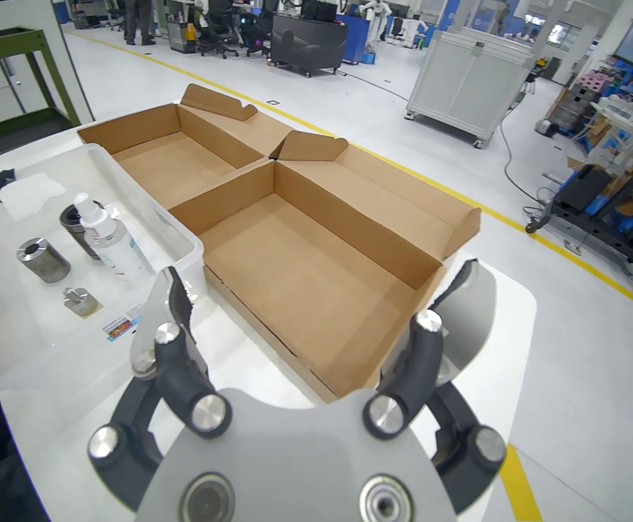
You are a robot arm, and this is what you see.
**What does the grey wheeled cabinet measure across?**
97 cm

